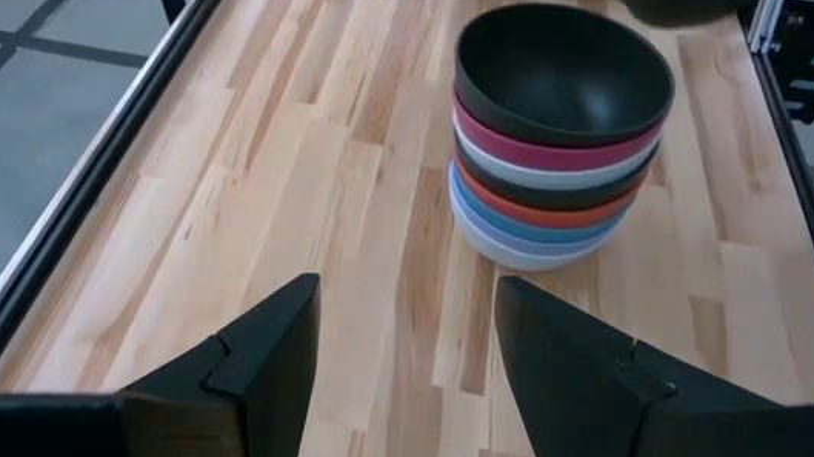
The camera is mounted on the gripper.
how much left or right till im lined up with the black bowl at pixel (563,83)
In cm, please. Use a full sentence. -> The arm's lateral step to align the jaws with the black bowl at pixel (563,83) is 14.6cm to the right.
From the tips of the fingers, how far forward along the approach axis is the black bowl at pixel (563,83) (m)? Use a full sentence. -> Moving straight along its axis, the tool tip reaches the level of the black bowl at pixel (563,83) after 0.320m.
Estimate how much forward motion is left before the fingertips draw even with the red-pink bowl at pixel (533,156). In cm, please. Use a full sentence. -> The forward distance from the fingertips along the tool axis to the red-pink bowl at pixel (533,156) is 21.7cm.
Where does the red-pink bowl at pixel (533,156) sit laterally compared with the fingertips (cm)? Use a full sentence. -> Laterally, the red-pink bowl at pixel (533,156) lies away from the gripper tips by 9.3cm to the right.
